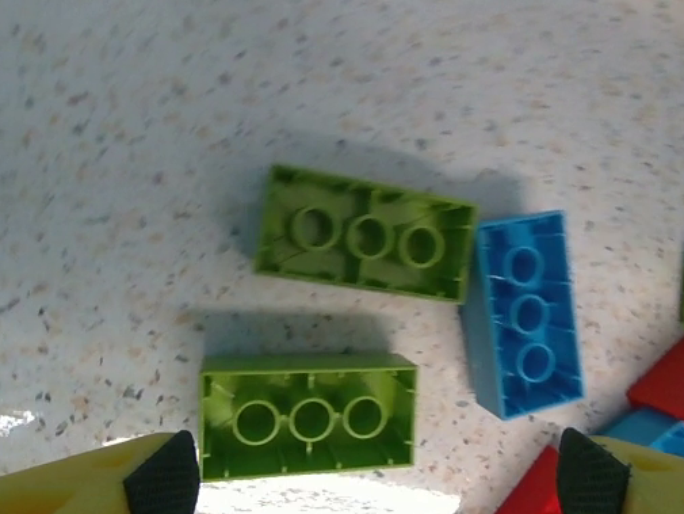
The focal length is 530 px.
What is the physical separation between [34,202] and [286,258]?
0.244 ft

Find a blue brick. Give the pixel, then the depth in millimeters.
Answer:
(523, 312), 173 millimeters

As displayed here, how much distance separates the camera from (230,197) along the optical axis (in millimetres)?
167

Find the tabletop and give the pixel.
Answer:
(100, 92)

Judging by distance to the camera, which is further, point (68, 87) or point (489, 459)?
point (489, 459)

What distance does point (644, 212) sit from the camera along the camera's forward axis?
0.199 m

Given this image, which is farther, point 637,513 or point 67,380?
point 67,380

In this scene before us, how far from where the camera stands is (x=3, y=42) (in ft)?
0.503

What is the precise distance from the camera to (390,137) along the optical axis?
0.581 ft

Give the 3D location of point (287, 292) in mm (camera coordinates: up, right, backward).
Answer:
(-11, -17, -172)

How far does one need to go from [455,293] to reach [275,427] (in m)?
0.067

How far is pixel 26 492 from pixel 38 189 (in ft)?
0.357

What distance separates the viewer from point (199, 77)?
0.164 metres

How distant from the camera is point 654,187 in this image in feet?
0.656

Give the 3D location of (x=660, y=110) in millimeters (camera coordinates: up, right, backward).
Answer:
(57, 124, -199)

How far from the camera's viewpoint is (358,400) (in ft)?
0.514

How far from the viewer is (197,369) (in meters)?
0.167

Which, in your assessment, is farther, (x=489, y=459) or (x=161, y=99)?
(x=489, y=459)

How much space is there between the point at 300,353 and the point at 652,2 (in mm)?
187
